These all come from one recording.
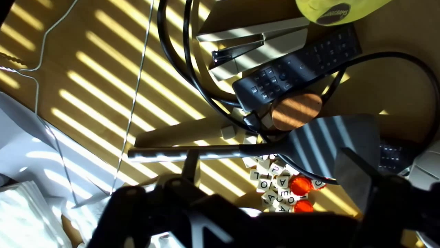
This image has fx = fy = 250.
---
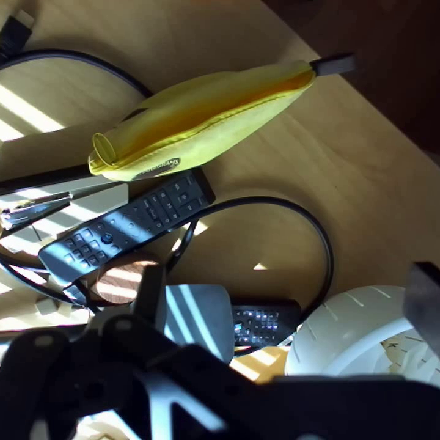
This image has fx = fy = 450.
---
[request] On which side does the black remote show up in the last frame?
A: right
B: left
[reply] B
